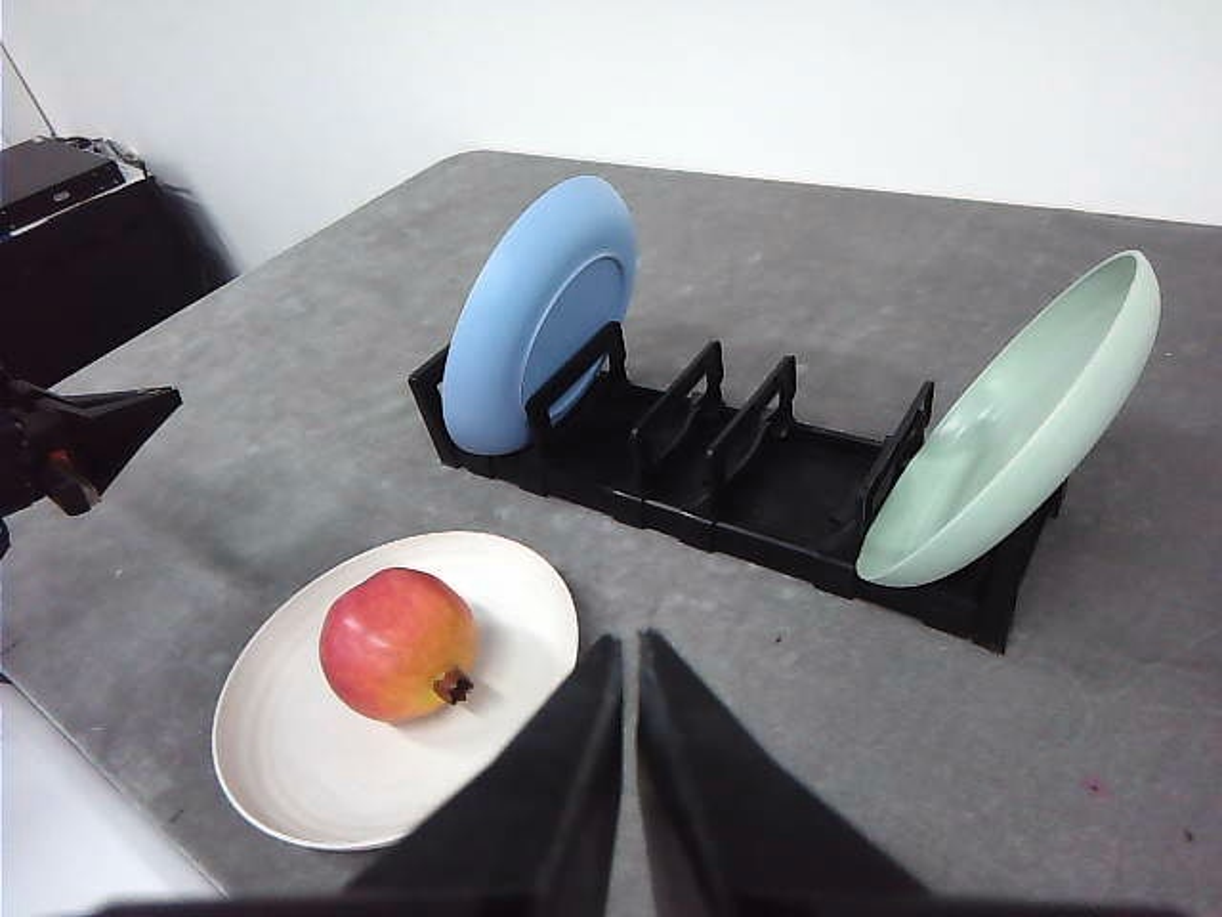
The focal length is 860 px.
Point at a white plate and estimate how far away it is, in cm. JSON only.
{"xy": [329, 778], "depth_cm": 44.8}
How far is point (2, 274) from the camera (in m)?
1.50
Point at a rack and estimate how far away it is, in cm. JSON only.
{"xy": [766, 488], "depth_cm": 55.4}
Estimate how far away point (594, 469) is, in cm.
59.0
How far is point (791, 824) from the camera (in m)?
0.07
